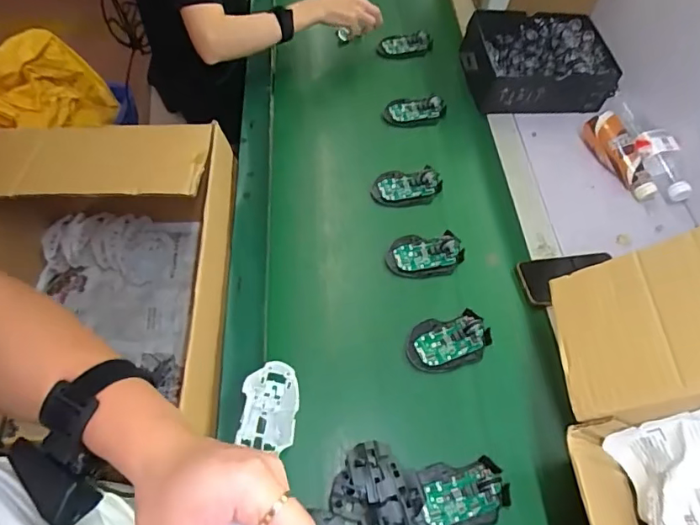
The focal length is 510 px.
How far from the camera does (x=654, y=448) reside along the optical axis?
0.520 metres

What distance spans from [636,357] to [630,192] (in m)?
0.446

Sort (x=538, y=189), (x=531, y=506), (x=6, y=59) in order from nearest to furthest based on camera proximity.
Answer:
(x=531, y=506) < (x=538, y=189) < (x=6, y=59)

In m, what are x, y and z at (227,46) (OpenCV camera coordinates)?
(-0.218, -0.384, 0.892)

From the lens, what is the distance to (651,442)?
52.2 centimetres

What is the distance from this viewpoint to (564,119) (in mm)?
938

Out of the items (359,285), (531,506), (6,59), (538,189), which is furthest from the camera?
(6,59)

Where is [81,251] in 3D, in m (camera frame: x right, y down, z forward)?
(-0.499, -0.019, 0.916)

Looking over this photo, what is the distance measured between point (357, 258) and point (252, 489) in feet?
1.632

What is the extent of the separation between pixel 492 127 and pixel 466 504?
638mm

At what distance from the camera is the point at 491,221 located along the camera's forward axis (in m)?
0.801

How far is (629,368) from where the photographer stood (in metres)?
0.505

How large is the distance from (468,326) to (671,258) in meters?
0.245

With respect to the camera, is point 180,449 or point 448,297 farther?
point 448,297

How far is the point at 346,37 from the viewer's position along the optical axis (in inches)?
41.60

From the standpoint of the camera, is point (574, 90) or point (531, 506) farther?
point (574, 90)

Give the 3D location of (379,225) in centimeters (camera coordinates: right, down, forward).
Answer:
(4.5, -5.7, 79.3)

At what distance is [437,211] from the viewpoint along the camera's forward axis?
0.810 metres

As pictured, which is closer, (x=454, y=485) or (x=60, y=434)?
(x=60, y=434)

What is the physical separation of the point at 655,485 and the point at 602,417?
10.2 cm

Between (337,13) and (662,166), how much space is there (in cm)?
61.7

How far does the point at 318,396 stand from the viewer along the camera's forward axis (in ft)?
2.392

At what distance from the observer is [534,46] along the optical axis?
971 millimetres
